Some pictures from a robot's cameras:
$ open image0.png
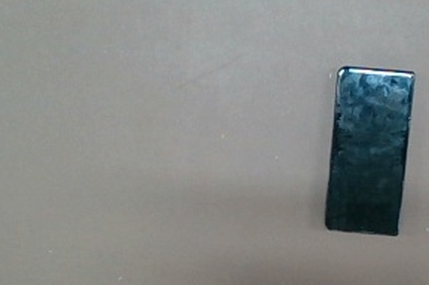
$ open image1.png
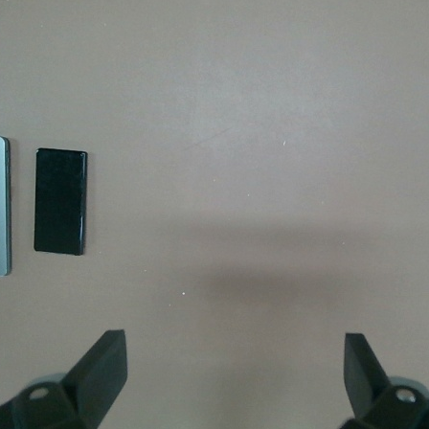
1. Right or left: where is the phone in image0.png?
right
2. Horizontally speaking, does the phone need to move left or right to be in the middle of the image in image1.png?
right
